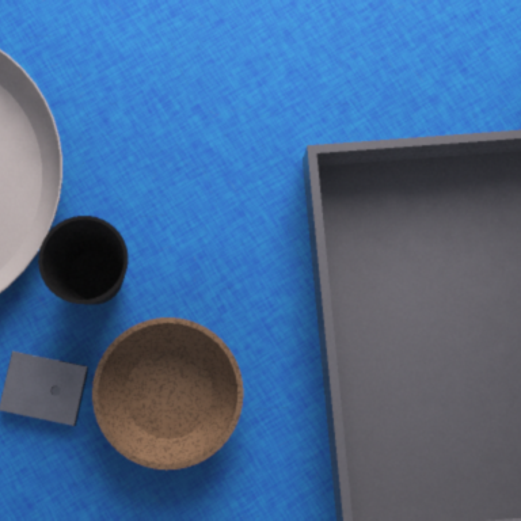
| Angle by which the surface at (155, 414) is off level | 0° |
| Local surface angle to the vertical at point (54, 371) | 90° |
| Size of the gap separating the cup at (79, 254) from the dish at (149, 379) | 2.8 centimeters |
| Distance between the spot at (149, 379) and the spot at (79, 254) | 11.6 centimeters |
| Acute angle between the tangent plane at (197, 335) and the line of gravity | 30° |
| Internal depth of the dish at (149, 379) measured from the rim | 2.8 centimeters |
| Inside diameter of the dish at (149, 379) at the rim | 10.7 centimeters |
